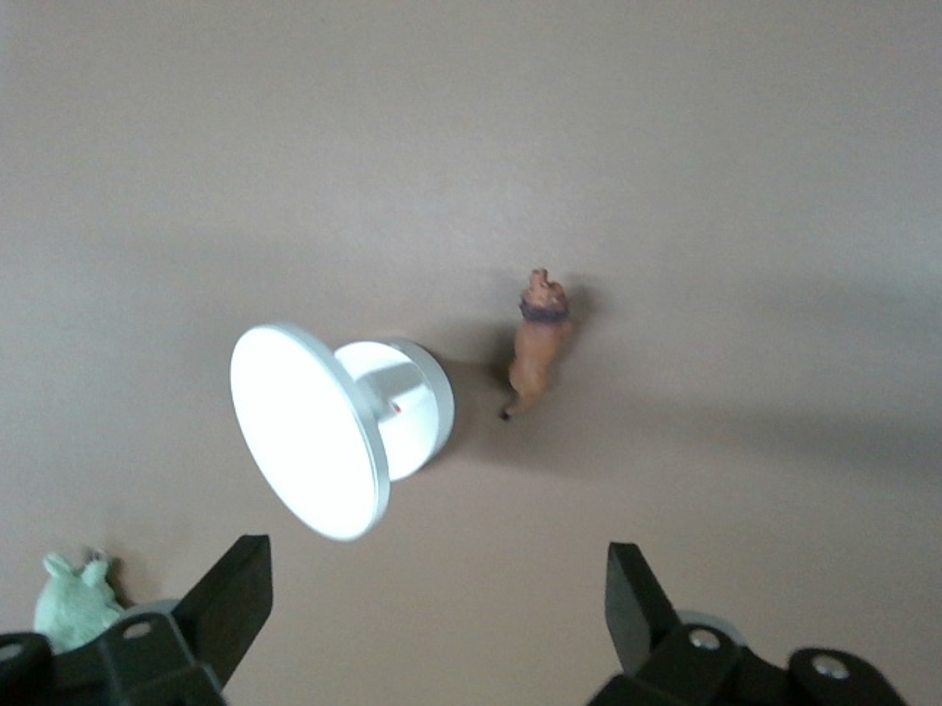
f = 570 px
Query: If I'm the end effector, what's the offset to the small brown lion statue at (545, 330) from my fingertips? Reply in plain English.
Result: Travel 57 mm right, 62 mm up and 229 mm forward.
